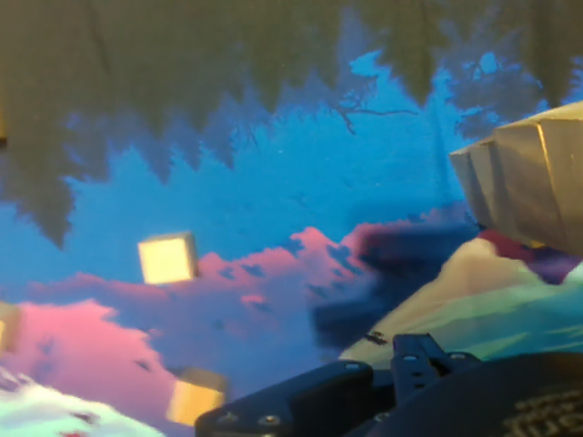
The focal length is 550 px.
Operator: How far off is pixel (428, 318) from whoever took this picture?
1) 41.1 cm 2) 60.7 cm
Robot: 1
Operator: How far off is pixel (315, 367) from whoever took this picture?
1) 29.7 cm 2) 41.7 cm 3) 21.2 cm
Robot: 2
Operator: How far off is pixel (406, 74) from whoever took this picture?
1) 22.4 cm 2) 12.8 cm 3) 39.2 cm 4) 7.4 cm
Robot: 3
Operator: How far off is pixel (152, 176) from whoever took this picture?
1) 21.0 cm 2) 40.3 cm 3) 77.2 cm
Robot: 2
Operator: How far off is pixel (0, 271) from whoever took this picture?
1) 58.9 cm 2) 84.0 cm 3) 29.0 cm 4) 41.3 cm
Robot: 4
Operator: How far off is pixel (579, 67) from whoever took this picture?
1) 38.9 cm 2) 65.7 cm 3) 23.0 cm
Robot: 1
